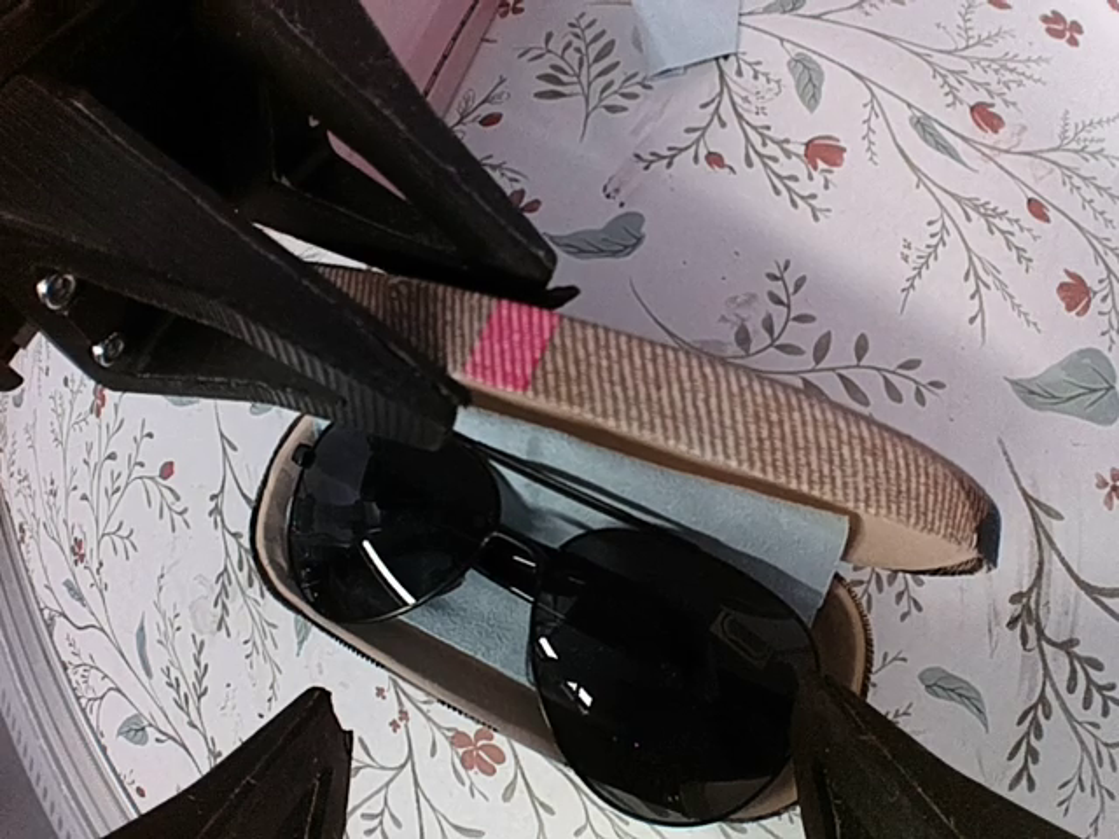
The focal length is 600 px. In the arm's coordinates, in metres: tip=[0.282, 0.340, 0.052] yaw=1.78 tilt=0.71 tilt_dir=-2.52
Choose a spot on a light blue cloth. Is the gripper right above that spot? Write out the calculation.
Light blue cloth: at (686, 34)
Where the gripper would land: (588, 705)
Error right in the picture ≈ 0.031 m
Error up in the picture ≈ 0.170 m
Picture right, in the arm's axes = (cos(yaw), sin(yaw)) = (cos(1.78), sin(1.78)) = (-0.208, 0.978)
Picture up, in the arm's axes = (-sin(yaw), cos(yaw)) = (-0.978, -0.208)
Move = error right · picture right + error up · picture up = 0.031 · (-0.208, 0.978) + 0.170 · (-0.978, -0.208) = (-0.173, -0.005) m
Goal = tip + move = (0.282, 0.340) + (-0.173, -0.005) = (0.109, 0.335) m
Length of the move = √((-0.173)² + (-0.005)²) = 0.173 m
Lined up (within 0.02 m)? 0.173 ≥ 0.02, so no
